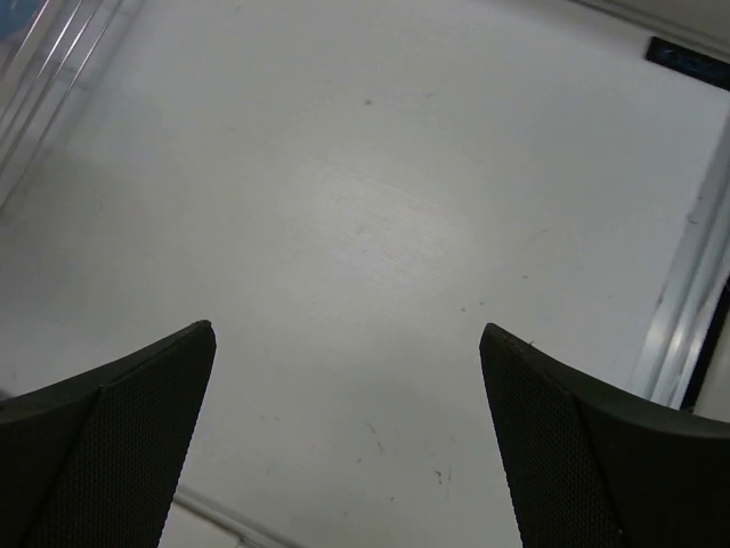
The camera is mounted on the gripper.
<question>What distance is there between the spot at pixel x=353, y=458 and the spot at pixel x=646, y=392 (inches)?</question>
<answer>12.7 in</answer>
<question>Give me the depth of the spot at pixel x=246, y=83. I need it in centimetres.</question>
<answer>53.9 cm</answer>
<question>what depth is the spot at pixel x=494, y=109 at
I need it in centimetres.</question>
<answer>52.1 cm</answer>
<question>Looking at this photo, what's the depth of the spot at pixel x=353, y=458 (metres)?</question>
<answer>0.478 m</answer>
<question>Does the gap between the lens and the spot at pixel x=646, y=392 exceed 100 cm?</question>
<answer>no</answer>
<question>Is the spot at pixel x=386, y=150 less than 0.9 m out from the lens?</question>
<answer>yes</answer>
